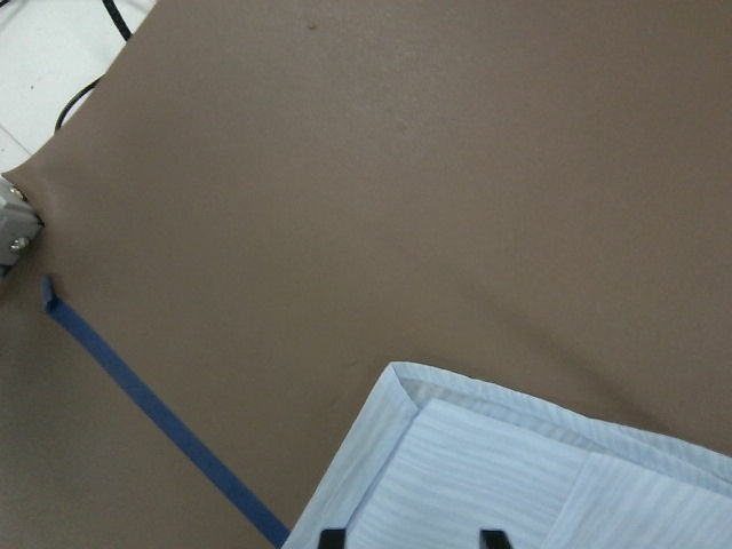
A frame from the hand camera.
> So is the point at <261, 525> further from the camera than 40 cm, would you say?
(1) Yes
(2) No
2
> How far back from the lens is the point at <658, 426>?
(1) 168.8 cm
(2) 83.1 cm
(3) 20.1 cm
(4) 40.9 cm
3
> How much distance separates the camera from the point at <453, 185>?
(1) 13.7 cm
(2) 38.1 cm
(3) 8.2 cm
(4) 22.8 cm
4
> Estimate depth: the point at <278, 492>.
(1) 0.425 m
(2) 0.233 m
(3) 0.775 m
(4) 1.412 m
2
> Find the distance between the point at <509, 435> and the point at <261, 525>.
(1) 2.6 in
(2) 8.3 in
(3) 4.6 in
3
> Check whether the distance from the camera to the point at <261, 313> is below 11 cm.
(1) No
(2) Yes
1
